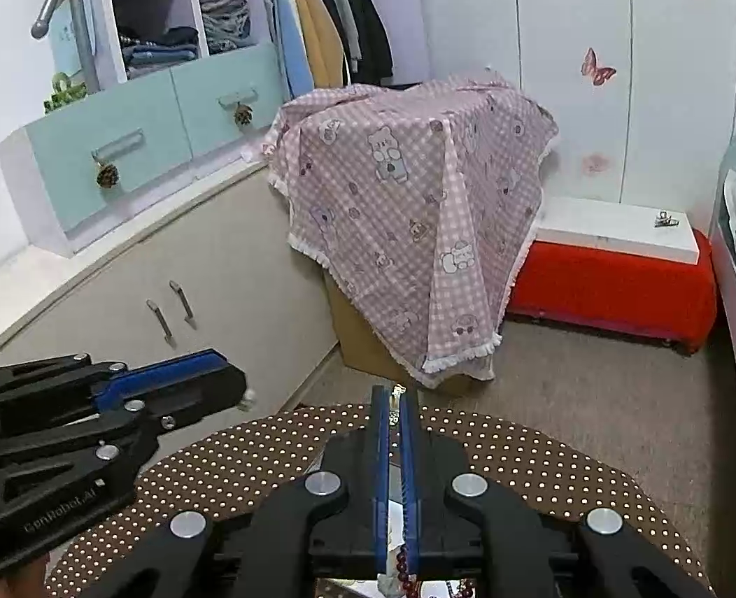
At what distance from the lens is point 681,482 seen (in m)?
0.856

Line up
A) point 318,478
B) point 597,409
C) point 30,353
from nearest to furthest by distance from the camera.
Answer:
point 318,478 → point 30,353 → point 597,409

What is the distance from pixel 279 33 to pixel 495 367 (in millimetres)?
1215

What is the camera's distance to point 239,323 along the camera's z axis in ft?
3.442

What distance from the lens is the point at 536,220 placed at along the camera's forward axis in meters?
1.333

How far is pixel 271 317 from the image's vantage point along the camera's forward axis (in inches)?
45.46

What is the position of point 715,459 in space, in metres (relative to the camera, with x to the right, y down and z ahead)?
(0.974, 0.462, 0.864)

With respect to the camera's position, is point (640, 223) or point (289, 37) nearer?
point (289, 37)

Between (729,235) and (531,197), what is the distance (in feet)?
2.277

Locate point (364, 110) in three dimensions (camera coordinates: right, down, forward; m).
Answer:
(-0.013, -0.472, 1.015)

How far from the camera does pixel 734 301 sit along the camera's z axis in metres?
0.901

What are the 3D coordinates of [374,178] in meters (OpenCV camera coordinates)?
(0.014, -0.280, 0.976)

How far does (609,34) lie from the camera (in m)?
1.047

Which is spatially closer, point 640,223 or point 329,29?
point 329,29

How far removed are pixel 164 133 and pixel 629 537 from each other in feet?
3.369

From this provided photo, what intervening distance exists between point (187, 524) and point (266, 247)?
3.455 ft

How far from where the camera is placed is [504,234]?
1169mm

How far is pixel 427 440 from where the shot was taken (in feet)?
0.316

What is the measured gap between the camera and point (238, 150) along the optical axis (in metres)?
1.048

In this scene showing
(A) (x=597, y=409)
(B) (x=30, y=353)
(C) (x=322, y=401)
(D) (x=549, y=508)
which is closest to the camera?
(D) (x=549, y=508)

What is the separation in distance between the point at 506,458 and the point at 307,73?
1.115m

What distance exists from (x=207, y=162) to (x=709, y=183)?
1.598 m

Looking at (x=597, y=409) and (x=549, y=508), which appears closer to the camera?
(x=549, y=508)
